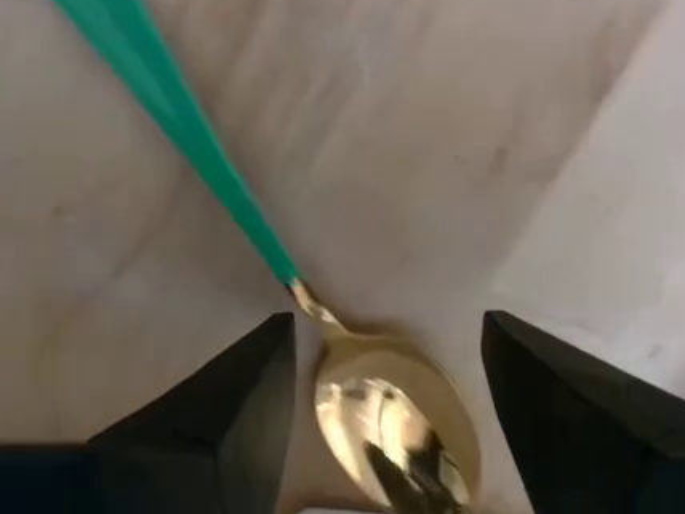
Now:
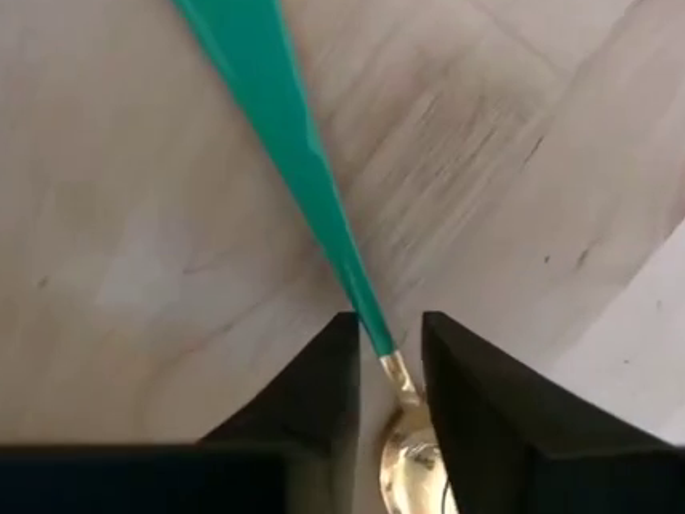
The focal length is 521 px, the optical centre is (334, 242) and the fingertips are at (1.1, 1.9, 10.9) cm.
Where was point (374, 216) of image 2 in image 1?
[252, 132]
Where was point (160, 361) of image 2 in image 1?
[51, 317]
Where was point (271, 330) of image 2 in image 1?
[169, 269]
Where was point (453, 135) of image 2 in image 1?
[324, 23]
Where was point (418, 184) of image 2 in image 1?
[295, 87]
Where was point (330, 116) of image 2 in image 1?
[177, 20]
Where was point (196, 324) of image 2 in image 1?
[77, 271]
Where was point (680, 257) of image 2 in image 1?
[611, 143]
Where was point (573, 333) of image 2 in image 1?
[507, 242]
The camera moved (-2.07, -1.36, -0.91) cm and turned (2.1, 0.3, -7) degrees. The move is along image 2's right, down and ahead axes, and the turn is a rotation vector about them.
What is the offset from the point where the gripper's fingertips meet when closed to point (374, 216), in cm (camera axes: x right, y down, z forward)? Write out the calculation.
In image 1: (252, 132)
Lens distortion: small
With the camera's turn undone = (252, 132) rotated by (-2.1, -0.3, 7) degrees = (263, 142)
Parallax in x = 263 − 374 = -111 px
Pixels from centre = 263 − 334 = -71 px
Depth = (focal length × move right − pixels from centre × move ahead) ÷ parallax = (521 × (-2.07) − (-71) × (-0.91)) ÷ (-111) = (-1078.47 − 64.61) ÷ (-111) = -1143.08 ÷ (-111) = 10.3 cm
Right of the camera = (x − centre x) × depth ÷ focal length = (374 − 334) × 10.3 ÷ 521 = 0.8 cm
Down from the camera = (y − centre y) × depth ÷ focal length = (216 − 242) × 10.3 ÷ 521 = -0.5 cm
Offset = (right, down, depth) − fingertips = (0.8, -0.5, 10.3) − (1.1, 1.9, 10.9) = (-0.3, -2.4, -0.6) cm
Between the fingers? no
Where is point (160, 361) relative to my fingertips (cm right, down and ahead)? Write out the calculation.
In image 1: (51, 317)
Lens distortion: small
With the camera's turn undone = (51, 317) rotated by (-2.1, -0.3, 7) degrees = (38, 301)
Parallax in x = 38 − 160 = -122 px
Pixels from centre = 38 − 334 = -296 px
Depth = (focal length × move right − pixels from centre × move ahead) ÷ parallax = (521 × (-2.07) − (-296) × (-0.91)) ÷ (-122) = (-1078.47 − 269.36) ÷ (-122) = -1347.83 ÷ (-122) = 11.0 cm
Right of the camera = (x − centre x) × depth ÷ focal length = (160 − 334) × 11.0 ÷ 521 = -3.7 cm
Down from the camera = (y − centre y) × depth ÷ focal length = (361 − 242) × 11.0 ÷ 521 = 2.5 cm
Offset = (right, down, depth) − fingertips = (-3.7, 2.5, 11.0) − (1.1, 1.9, 10.9) = (-4.8, 0.6, 0.1) cm
Between the fingers? maybe
